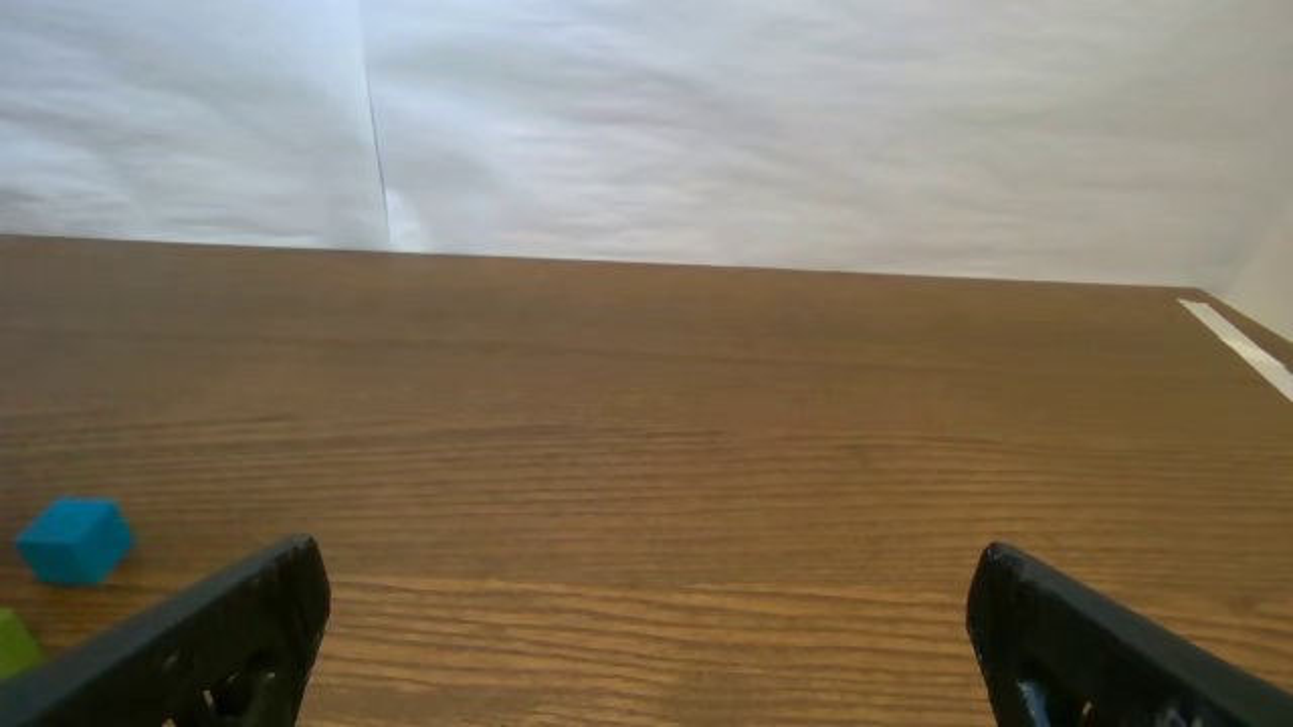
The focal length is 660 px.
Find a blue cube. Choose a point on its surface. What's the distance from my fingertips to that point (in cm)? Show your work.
Where the fingertips would meet: pixel (645, 574), depth ≈ 9.9 cm
Blue cube: pixel (75, 540), depth ≈ 28.9 cm
Forward = object depth − fingertip depth = 28.9 − 9.9 = 19.0 cm
Right of the fingertips ≈ -25.0 cm
Down from the fingertips ≈ 4.4 cm
Distance = √(forward² + right² + down²) = √(19.0² + (-25.0)² + 4.4²) = 31.7 cm
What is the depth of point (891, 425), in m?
0.437
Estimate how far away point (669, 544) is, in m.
0.337
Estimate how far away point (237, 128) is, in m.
0.570
